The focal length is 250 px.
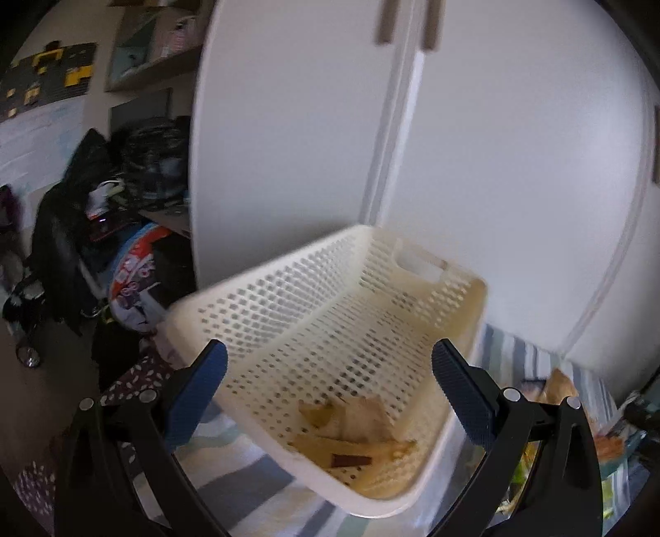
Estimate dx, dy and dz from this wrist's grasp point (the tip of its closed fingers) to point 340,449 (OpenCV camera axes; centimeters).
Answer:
(0.9, 8.4, 1.0)

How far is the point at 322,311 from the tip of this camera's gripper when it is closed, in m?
0.219

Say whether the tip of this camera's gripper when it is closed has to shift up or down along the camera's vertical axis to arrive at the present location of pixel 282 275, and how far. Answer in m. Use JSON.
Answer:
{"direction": "up", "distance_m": 0.031}

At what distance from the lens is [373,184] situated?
1.231 ft

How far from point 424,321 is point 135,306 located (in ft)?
3.344

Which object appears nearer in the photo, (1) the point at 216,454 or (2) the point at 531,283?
(1) the point at 216,454

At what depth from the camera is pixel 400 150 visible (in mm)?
335

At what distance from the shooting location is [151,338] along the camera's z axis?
650 mm

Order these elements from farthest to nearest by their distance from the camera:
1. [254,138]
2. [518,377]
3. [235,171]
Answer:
1. [235,171]
2. [254,138]
3. [518,377]

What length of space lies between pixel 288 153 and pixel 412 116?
0.219m

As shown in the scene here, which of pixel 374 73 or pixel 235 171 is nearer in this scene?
pixel 374 73

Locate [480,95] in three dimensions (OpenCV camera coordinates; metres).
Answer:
(0.213, -0.246, 0.243)

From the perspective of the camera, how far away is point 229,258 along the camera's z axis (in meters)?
0.593

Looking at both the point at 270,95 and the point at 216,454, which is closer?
the point at 216,454

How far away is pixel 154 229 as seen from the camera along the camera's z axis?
30.71 inches

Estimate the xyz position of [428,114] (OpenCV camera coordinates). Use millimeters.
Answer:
(143, -224, 293)

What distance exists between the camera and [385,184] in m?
0.368

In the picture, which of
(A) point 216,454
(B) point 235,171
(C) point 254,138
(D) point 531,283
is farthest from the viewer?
(B) point 235,171

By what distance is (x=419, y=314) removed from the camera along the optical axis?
13.71 inches

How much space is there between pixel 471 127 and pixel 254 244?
467 millimetres

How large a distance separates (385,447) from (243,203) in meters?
0.499

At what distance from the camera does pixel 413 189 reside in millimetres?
354

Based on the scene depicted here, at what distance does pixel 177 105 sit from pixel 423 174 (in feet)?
4.659

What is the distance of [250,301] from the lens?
9.02 inches

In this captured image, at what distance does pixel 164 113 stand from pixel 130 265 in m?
0.605

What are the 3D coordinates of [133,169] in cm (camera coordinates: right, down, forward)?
(-67.4, -35.4, 64.1)

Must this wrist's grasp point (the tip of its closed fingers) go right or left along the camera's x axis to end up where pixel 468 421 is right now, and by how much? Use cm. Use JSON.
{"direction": "right", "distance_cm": 4.9}
